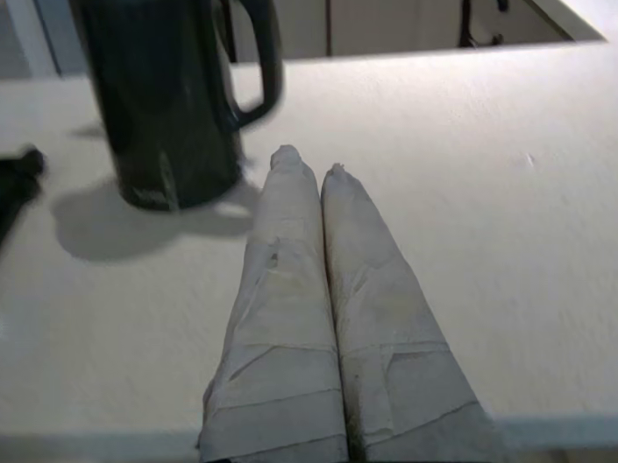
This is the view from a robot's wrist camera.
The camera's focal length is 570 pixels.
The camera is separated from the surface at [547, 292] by 46.7 centimetres.
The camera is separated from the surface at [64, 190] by 60.5 centimetres.
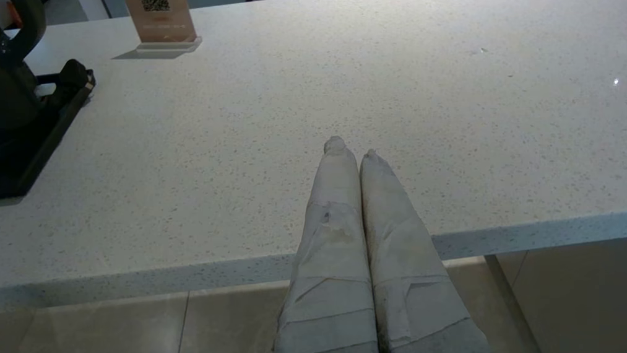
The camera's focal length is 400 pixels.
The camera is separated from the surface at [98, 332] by 130.2 centimetres.
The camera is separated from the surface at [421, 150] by 40.0 centimetres.
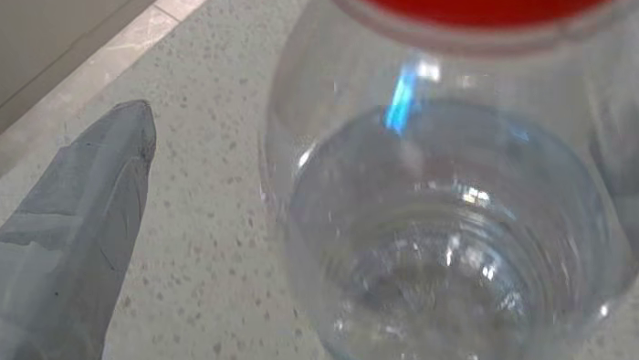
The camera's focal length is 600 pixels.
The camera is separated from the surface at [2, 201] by 28.6 centimetres.
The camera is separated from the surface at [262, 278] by 24.7 centimetres.
